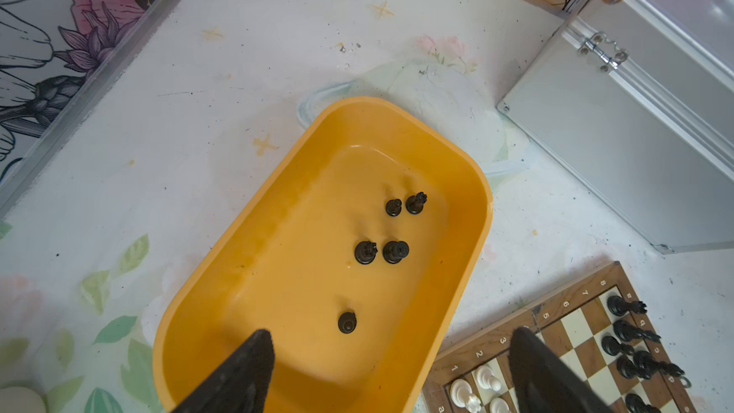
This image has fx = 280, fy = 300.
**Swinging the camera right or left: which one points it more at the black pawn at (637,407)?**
Right.

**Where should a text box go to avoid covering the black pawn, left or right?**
Left.

